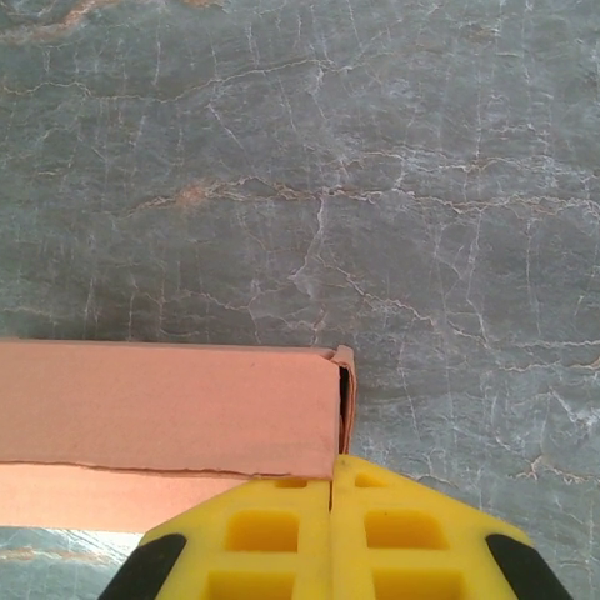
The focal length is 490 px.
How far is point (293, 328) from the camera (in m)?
0.218
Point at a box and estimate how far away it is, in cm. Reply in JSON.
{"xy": [101, 436], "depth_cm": 9.5}
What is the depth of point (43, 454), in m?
0.093
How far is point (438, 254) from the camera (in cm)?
21.7
